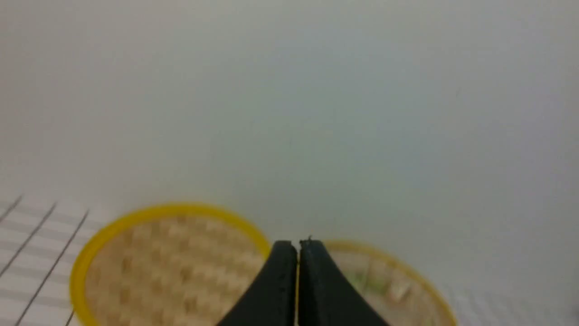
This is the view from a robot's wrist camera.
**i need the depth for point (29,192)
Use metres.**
0.609 metres

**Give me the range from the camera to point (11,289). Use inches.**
18.7 inches

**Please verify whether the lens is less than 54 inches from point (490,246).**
yes

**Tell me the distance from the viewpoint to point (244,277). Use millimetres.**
558 millimetres

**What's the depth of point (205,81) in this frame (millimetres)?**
541 millimetres

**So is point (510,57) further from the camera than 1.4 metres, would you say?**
no

